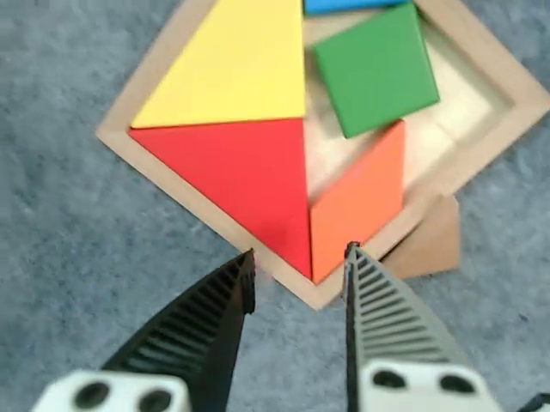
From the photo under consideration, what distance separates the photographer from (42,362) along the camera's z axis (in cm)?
21.1

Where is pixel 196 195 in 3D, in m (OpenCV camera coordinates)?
(-0.032, -0.005, 0.161)

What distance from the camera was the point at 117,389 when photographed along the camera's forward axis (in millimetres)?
72

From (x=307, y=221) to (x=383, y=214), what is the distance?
0.099ft

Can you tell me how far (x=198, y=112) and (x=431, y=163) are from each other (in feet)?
0.302

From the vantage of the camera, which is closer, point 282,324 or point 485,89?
point 485,89

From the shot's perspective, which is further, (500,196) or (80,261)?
(80,261)

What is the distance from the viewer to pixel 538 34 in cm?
13.5

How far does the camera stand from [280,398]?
0.203m

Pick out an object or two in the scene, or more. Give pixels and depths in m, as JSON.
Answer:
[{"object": "red triangle", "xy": [241, 176], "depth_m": 0.154}]

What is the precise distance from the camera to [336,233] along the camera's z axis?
158mm

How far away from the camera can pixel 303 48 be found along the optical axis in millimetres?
144

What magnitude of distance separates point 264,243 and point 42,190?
0.105m

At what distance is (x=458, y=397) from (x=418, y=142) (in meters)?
0.102

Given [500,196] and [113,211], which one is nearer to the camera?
[500,196]

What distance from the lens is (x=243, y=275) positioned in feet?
0.387

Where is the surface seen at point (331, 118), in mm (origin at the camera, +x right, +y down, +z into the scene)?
(22, -34, 150)

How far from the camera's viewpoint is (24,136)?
0.170 metres
